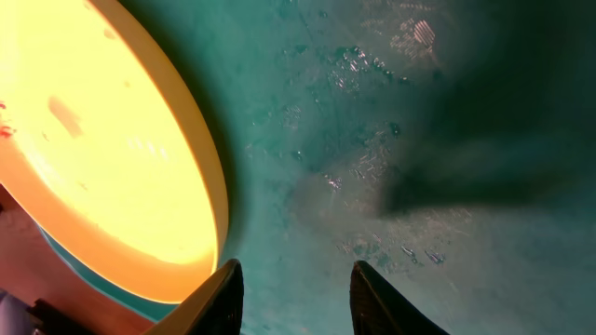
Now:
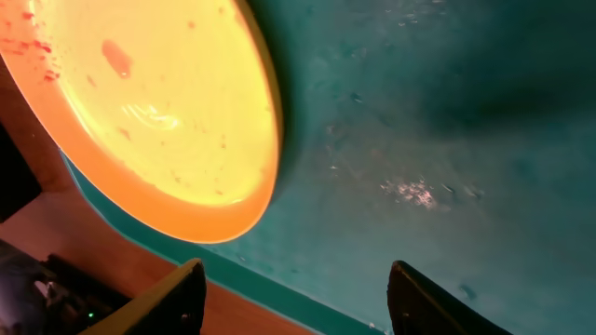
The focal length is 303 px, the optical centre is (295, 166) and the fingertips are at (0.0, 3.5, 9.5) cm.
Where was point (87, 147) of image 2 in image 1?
[48, 200]
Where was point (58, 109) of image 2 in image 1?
[17, 163]
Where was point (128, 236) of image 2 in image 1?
[100, 290]
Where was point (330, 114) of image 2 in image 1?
[273, 169]
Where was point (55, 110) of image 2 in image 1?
[14, 165]
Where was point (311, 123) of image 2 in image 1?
[255, 179]
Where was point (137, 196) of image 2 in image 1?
[100, 251]
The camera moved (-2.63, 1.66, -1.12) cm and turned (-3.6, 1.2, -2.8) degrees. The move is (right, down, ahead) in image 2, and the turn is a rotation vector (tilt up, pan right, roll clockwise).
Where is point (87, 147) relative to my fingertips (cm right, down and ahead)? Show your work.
Match in image 1: (48, 200)
Lens distortion: small
With the camera's turn undone = (48, 200) rotated by (3.6, -1.2, 2.8) degrees = (37, 169)
Disparity in x = 37 − 87 = -50 px
Pixels from centre = 37 − 295 = -258 px
Depth = (focal length × move right − pixels from centre × move ahead) / disparity = (303 × (-2.63) − (-258) × (-1.12)) / (-50) = (-796.89 − 288.96) / (-50) = -1085.85 / (-50) = 21.7 cm
Right of the camera ≈ -15.1 cm
Down from the camera ≈ -1.4 cm
From the fingertips = (right, down, depth) − fingertips = (-15.1, -1.4, 21.7) − (0.0, 3.5, 9.5) = (-15.1, -4.9, 12.2) cm
If I closed now, would that point be between the fingertips? no
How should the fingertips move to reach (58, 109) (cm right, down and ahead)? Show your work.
Match in image 1: (17, 163)
Lens distortion: small
With the camera's turn undone = (17, 163) rotated by (3.6, -1.2, 2.8) degrees = (5, 130)
Disparity in x = 5 − 58 = -53 px
Pixels from centre = 5 − 295 = -290 px
Depth = (focal length × move right − pixels from centre × move ahead) / disparity = (303 × (-2.63) − (-290) × (-1.12)) / (-53) = (-796.89 − 324.8) / (-53) = -1121.69 / (-53) = 21.2 cm
Right of the camera ≈ -16.8 cm
Down from the camera ≈ -4.0 cm
From the fingertips = (right, down, depth) − fingertips = (-16.8, -4.0, 21.2) − (0.0, 3.5, 9.5) = (-16.8, -7.5, 11.7) cm
If I closed now, would that point be between the fingertips? no
